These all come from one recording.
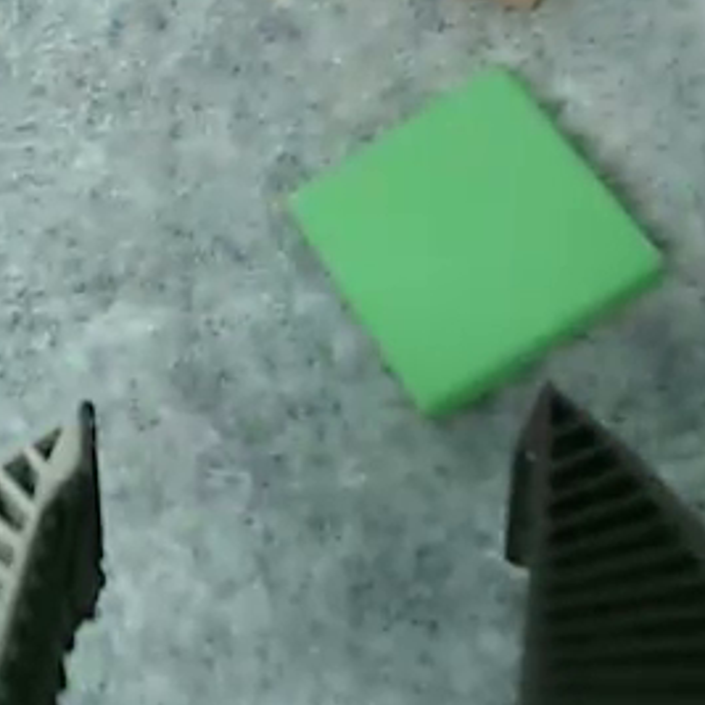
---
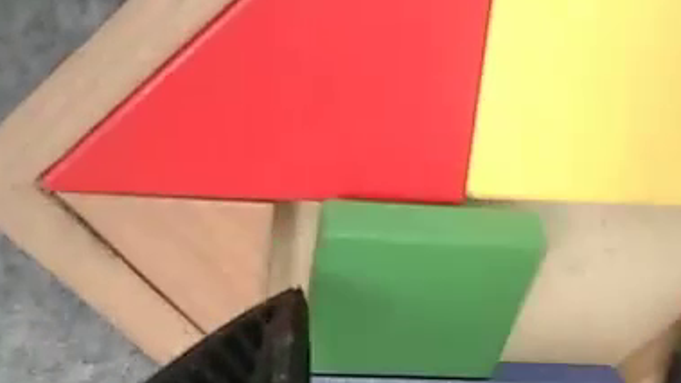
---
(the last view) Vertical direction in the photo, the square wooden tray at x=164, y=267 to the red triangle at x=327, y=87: up.
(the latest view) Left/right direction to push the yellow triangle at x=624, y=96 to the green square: left.
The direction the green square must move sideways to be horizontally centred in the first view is left.
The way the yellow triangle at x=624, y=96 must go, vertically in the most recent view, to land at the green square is down.
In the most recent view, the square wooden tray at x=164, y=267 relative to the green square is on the left.
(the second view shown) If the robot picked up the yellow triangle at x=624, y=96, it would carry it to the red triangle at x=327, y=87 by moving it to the left in the frame.
